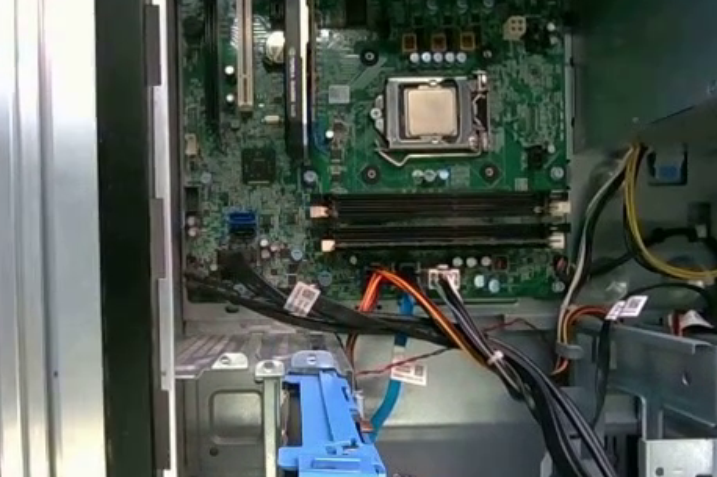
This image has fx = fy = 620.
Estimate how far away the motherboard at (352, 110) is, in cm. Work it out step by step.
True span ~ 24.4 cm
Opposite edges: (182, 110), (565, 110)
Span in pixels = 565 - 182 = 383 px
Distance = focal length * true span / span in pixels = 620 * 24.4 / 383 = 39.5 cm
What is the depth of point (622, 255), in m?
0.404
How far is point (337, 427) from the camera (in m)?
0.168
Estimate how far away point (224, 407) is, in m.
0.414
